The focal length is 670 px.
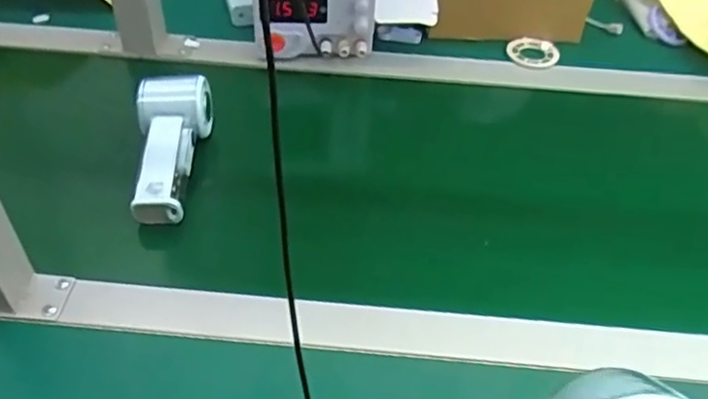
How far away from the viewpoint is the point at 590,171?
87.4 cm

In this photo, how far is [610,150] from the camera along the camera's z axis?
859mm

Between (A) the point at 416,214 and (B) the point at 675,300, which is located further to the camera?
(A) the point at 416,214

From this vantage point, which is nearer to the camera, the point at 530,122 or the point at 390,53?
the point at 390,53

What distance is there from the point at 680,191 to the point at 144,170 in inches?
24.48

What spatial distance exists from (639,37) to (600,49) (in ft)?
0.176

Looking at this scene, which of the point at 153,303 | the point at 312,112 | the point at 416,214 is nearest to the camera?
the point at 153,303

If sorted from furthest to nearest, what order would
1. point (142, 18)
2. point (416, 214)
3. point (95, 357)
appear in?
point (416, 214)
point (142, 18)
point (95, 357)

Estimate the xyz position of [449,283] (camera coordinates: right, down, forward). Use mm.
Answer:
(138, 121, 956)

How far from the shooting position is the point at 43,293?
0.500 metres

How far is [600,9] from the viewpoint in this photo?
0.904 meters

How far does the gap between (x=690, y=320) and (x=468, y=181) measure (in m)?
0.330

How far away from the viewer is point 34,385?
0.451 metres

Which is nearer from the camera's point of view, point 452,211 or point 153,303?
point 153,303

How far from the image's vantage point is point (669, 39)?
0.803m

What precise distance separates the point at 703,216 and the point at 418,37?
0.398 meters

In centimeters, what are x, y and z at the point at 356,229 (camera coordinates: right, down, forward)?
(0.3, 4.1, 93.1)

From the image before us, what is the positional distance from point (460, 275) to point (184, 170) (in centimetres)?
49.7

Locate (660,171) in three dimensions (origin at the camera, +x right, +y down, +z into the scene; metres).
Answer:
(0.379, -0.034, 0.822)

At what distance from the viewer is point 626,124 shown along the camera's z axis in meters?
0.845

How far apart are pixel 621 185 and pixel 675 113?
0.108 meters

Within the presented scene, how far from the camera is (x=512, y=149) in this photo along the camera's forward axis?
0.921 metres

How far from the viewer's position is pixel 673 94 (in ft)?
2.462
